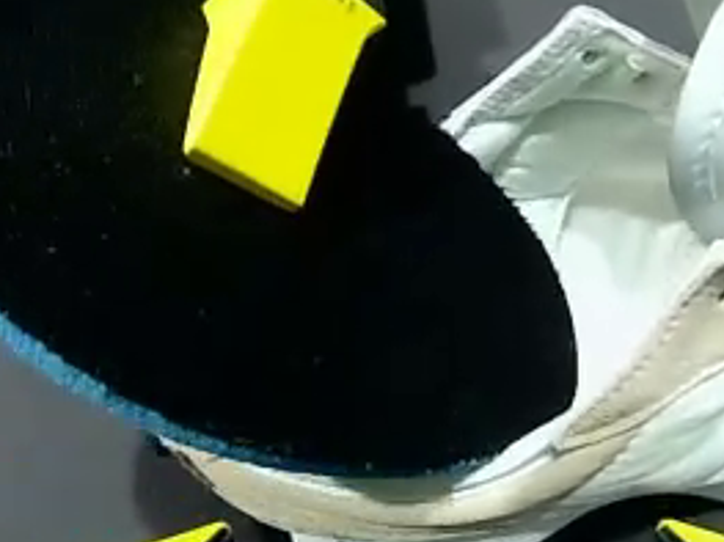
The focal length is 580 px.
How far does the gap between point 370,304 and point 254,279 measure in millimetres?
20

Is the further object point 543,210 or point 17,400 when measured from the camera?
point 17,400

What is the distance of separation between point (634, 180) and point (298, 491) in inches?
4.57

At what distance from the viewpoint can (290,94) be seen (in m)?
0.083

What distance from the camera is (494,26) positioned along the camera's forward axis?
31.9 cm

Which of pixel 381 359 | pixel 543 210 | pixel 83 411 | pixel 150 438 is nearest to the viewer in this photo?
pixel 381 359

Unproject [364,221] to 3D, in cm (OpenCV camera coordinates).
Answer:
(0.0, -0.8, 9.6)

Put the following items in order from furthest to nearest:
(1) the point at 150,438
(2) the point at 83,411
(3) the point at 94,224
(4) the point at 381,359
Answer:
(2) the point at 83,411 > (1) the point at 150,438 > (4) the point at 381,359 > (3) the point at 94,224

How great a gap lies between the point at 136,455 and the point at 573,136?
0.665ft

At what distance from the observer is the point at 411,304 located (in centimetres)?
9.6

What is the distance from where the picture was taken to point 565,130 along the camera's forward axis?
0.449 feet

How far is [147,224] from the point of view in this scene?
6.8 centimetres

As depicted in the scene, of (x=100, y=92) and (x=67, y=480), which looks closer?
(x=100, y=92)

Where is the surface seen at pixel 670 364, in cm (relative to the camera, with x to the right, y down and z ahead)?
(5.1, 1.5, 8.7)

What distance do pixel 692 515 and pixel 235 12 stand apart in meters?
0.182

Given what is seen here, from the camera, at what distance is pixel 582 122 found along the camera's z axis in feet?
0.442

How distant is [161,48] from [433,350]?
0.212ft

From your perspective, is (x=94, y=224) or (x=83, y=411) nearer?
(x=94, y=224)

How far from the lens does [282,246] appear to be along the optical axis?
0.273 ft

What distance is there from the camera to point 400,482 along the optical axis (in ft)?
0.343

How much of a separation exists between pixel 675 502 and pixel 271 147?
0.160 meters

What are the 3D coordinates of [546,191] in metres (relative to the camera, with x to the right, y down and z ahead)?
(0.050, -0.023, 0.154)

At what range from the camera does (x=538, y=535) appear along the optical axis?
0.151 metres
